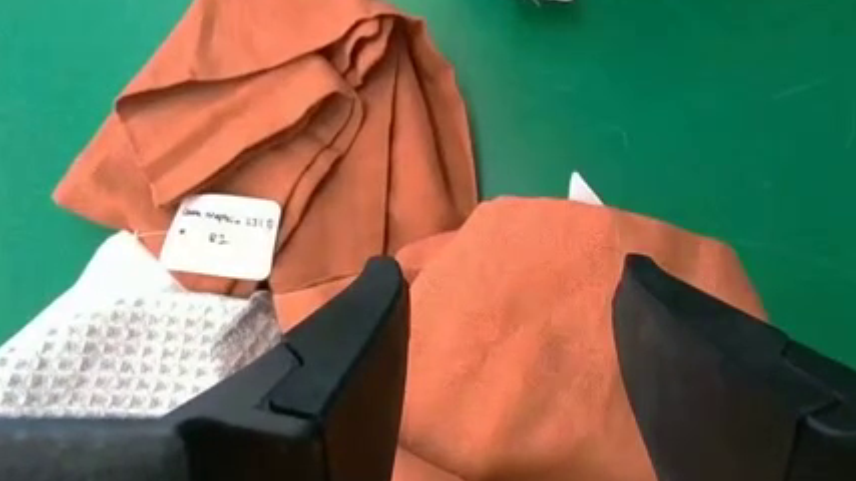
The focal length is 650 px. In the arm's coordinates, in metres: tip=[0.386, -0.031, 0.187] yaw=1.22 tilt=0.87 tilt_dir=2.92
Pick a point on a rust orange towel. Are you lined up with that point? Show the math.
Rust orange towel: at (544, 311)
Where the gripper would land, going straight down: (529, 391)
Offset right in the image ~ 0.005 m
Offset up in the image ~ 0.021 m
Image right, in the arm's axes = (cos(yaw), sin(yaw)) = (cos(1.22), sin(1.22)) = (0.344, 0.939)
Image up, in the arm's axes = (-sin(yaw), cos(yaw)) = (-0.939, 0.344)
Move = offset right * image right + offset up * image up = 0.005 * (0.344, 0.939) + 0.021 * (-0.939, 0.344) = (-0.018, 0.012) m
Goal = tip + move = (0.386, -0.031) + (-0.018, 0.012) = (0.368, -0.019) m
Length of the move = sqrt((-0.018)**2 + 0.012**2) = 0.022 m
Lined up (within 0.02 m)? 0.022 >= 0.02, so no
